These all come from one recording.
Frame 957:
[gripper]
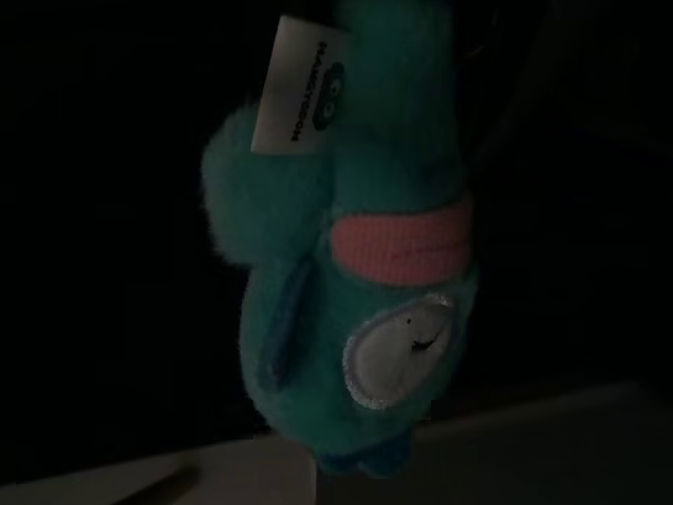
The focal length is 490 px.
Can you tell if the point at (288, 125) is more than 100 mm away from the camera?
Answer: No
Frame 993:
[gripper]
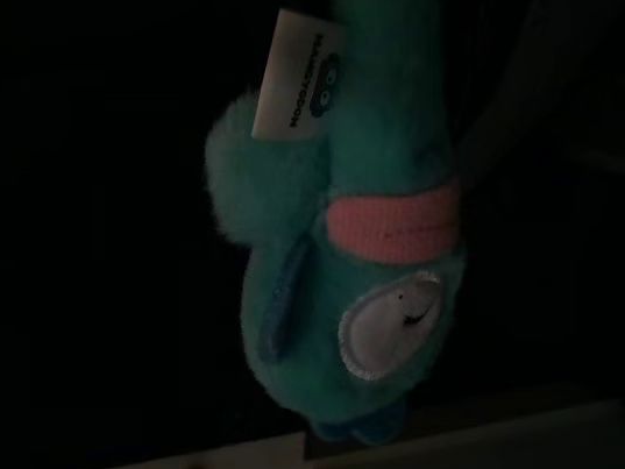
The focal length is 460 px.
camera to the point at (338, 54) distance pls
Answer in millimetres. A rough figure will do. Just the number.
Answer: 73
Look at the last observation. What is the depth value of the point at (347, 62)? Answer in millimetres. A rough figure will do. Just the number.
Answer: 73
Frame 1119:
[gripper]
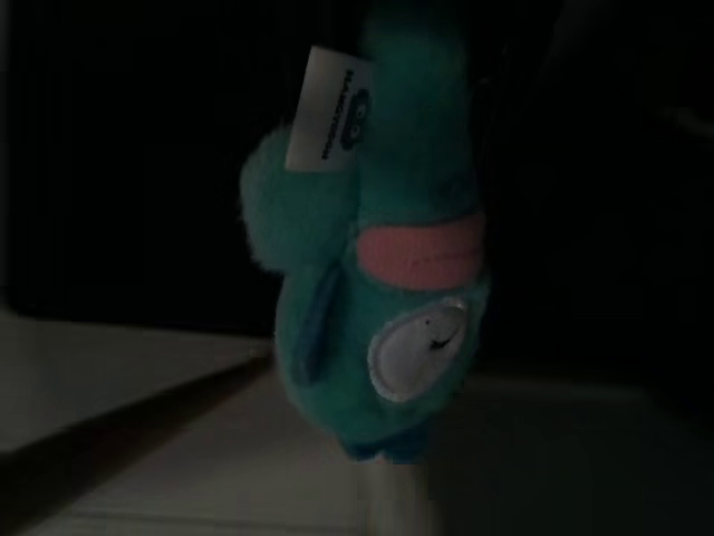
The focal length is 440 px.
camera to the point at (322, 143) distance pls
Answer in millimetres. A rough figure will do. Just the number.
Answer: 69
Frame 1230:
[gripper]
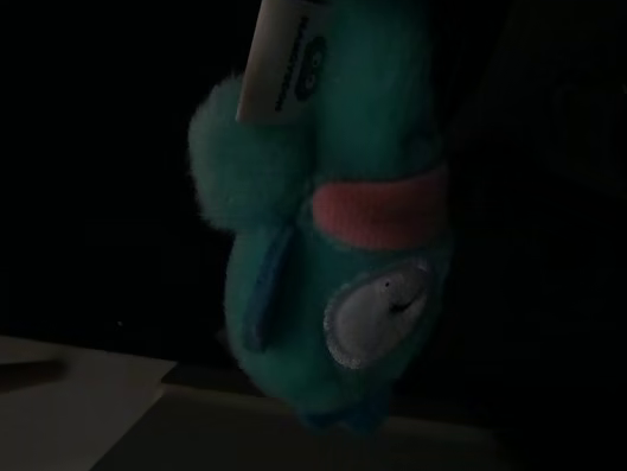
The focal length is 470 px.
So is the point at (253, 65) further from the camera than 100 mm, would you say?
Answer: No
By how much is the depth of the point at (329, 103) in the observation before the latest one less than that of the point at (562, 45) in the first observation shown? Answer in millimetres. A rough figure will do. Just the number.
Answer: 21
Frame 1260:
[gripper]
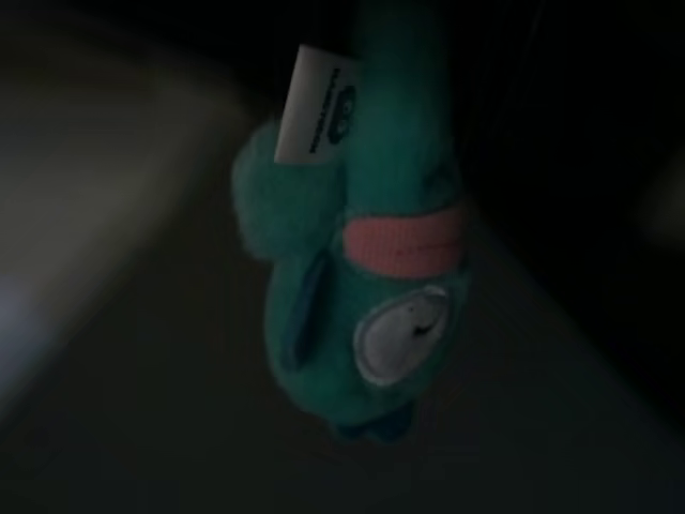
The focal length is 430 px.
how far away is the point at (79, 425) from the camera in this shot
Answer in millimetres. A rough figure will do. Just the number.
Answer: 171
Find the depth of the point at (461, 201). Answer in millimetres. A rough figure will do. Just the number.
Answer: 101
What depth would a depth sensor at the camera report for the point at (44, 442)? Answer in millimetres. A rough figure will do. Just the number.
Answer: 166
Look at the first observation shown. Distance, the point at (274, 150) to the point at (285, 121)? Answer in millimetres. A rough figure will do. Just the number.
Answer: 6
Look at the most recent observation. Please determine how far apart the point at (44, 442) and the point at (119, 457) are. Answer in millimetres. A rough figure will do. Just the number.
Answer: 30
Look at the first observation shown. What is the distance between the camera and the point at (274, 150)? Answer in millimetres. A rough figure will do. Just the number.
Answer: 82
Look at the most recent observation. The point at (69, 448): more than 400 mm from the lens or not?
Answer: No
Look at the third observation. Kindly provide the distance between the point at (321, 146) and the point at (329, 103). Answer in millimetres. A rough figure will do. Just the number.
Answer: 7
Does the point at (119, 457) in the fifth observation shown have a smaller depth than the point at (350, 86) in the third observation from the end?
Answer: No
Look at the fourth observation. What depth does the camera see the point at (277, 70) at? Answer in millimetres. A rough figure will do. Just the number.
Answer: 71
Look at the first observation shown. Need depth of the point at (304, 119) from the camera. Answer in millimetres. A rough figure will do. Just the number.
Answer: 79
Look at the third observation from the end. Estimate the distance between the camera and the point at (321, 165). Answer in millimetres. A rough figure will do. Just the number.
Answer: 72
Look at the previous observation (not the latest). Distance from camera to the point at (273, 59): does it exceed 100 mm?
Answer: No
